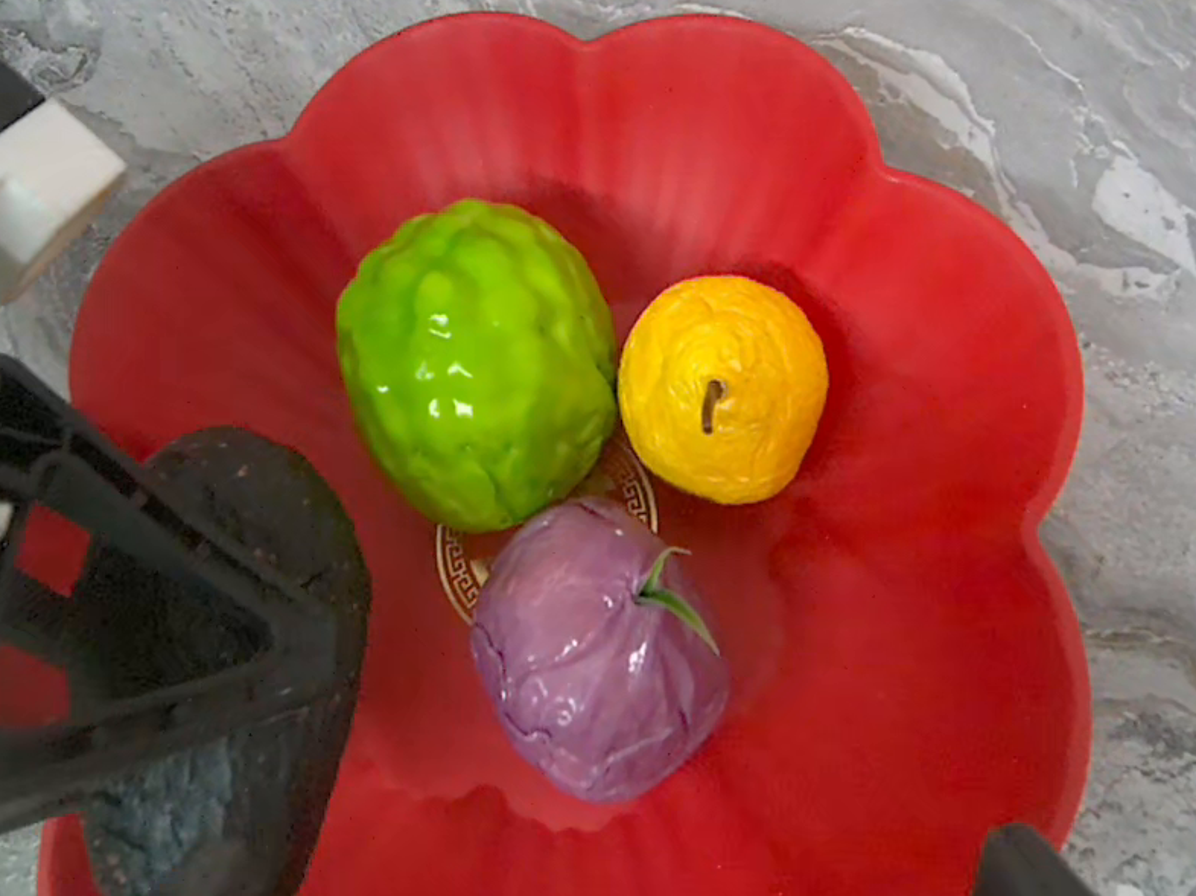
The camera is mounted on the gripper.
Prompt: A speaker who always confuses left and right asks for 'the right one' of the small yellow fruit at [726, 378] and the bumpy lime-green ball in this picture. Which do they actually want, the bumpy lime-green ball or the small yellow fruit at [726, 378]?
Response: The bumpy lime-green ball

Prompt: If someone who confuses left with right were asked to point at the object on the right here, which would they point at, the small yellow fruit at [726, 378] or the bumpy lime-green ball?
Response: The bumpy lime-green ball

